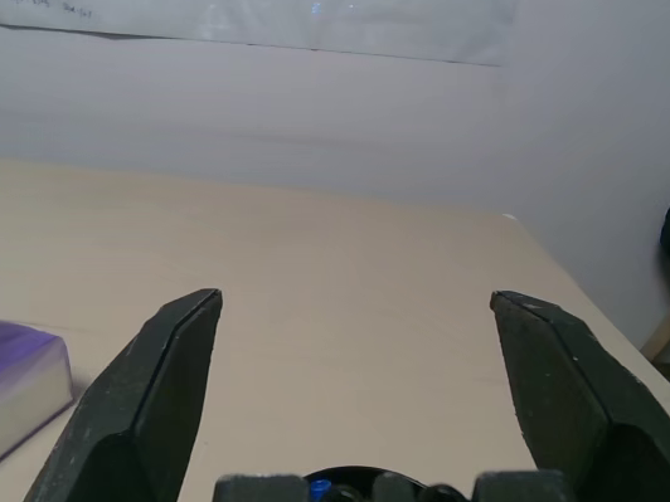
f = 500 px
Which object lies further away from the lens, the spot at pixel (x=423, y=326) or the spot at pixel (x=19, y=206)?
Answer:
The spot at pixel (x=19, y=206).
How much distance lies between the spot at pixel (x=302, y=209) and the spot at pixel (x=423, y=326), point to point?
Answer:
43.6 cm.
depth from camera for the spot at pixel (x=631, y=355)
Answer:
54.7 cm.
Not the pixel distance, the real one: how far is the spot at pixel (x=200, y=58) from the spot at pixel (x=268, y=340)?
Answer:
107.6 cm.
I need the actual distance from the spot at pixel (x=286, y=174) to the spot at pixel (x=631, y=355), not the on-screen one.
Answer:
104.8 cm.
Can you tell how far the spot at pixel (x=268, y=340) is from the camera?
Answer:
49.4 cm.
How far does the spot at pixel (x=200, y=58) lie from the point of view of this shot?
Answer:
133.0 cm.
